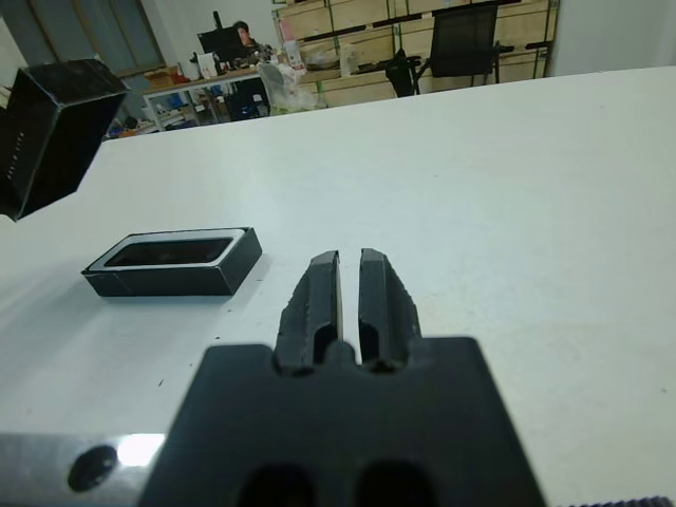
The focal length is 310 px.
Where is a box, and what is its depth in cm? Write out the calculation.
Position in the image: (207, 261)
Endpoints: (85, 269), (256, 260)
Size in the image = √((256 - 85)² + (269 - 260)²) = 171 px
Real size ≈ 11.7 cm
Depth = focal length × real size / size in the image = 310 × 11.7 / 171 = 21.2 cm
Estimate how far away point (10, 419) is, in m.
0.155
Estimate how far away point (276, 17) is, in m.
2.531
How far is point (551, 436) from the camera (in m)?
0.113
